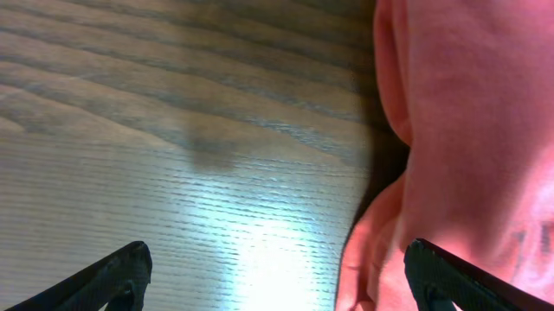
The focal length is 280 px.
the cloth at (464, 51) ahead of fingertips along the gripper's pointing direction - 6.7 centimeters
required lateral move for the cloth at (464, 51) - Right
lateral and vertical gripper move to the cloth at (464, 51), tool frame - Right: 8.7 centimeters and up: 5.9 centimeters
